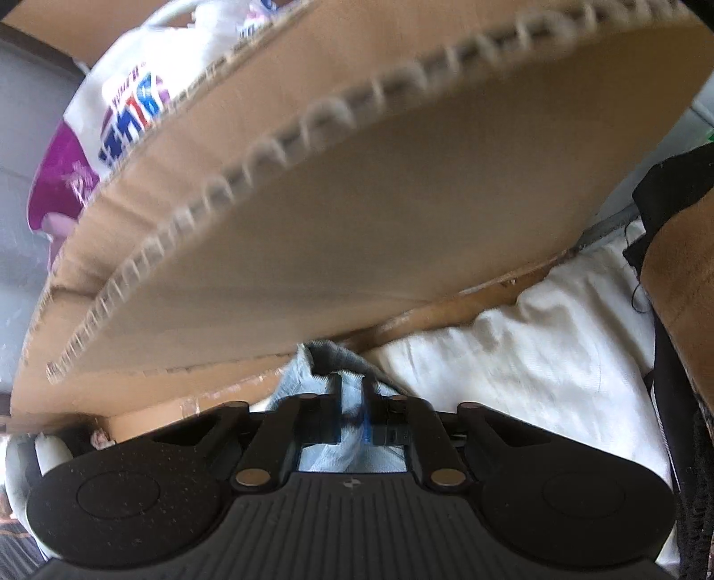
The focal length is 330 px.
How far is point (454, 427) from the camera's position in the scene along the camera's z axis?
80 millimetres

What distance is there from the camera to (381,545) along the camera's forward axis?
4.0 cm

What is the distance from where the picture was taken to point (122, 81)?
0.087 m

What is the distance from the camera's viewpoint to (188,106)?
2.75 inches

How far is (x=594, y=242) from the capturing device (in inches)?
5.95

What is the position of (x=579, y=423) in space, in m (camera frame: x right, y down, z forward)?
(0.119, 0.064, 0.133)

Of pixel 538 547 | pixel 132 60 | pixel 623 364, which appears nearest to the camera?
pixel 538 547

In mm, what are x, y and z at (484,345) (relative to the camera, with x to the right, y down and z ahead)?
(72, 25, 168)

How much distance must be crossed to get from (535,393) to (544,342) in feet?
0.089

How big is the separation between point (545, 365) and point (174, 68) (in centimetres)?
21.5

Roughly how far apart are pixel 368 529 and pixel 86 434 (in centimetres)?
65.7

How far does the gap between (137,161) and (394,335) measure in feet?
0.570

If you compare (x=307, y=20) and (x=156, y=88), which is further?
(x=156, y=88)

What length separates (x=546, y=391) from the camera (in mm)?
146

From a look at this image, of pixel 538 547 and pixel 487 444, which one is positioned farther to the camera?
pixel 487 444

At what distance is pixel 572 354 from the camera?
0.139m

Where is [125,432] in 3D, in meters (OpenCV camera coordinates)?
(-0.365, 0.213, 0.407)

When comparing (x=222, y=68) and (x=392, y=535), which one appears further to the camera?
(x=222, y=68)

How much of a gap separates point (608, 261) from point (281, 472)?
0.187 meters

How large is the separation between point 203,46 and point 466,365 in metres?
0.196

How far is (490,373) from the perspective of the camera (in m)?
0.165

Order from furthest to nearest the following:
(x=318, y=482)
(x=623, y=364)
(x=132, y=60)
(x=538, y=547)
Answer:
(x=623, y=364)
(x=132, y=60)
(x=318, y=482)
(x=538, y=547)

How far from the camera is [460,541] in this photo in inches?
1.54
